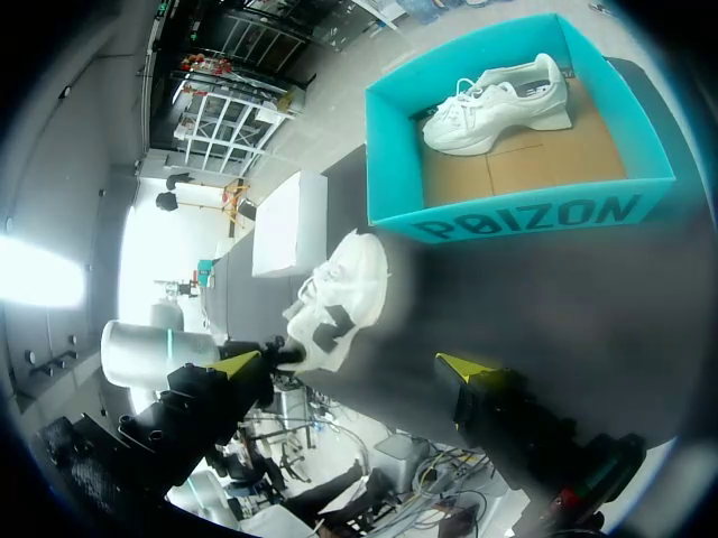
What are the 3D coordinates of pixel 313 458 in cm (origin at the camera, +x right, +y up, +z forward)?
(-44.0, -218.8, 208.2)

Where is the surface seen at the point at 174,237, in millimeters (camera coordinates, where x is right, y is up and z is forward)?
(-3327, 628, 3517)

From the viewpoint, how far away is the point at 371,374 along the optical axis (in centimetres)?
51.2

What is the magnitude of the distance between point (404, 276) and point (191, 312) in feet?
14.08

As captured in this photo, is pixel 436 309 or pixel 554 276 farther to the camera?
pixel 436 309

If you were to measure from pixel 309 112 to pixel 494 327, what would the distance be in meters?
3.25

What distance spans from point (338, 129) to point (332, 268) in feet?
7.26

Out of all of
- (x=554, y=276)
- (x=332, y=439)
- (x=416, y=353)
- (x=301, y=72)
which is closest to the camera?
(x=554, y=276)

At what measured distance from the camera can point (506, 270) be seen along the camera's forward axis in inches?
12.20

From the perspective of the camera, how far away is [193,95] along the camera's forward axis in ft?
7.99

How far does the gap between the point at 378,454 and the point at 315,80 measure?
412.6cm

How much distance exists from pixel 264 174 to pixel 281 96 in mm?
1379

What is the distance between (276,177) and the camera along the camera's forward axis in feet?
10.30

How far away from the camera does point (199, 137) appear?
2854 mm

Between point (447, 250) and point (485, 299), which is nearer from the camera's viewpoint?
point (485, 299)

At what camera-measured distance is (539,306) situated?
264 millimetres

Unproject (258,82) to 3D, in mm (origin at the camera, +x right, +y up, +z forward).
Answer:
(-1278, 2590, 2304)

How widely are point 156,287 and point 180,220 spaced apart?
3104mm

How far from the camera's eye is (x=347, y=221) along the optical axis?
610 mm

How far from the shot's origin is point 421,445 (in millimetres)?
998

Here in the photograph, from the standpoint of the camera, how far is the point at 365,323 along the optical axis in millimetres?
374

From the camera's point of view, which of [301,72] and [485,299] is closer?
[485,299]

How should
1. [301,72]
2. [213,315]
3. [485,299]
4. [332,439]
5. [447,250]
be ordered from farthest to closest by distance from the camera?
[301,72] → [213,315] → [332,439] → [447,250] → [485,299]
